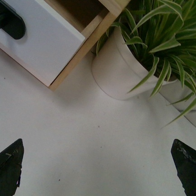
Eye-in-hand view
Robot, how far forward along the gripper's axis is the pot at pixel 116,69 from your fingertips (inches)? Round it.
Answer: around 11 in
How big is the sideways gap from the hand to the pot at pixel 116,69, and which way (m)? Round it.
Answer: right: 0.07 m
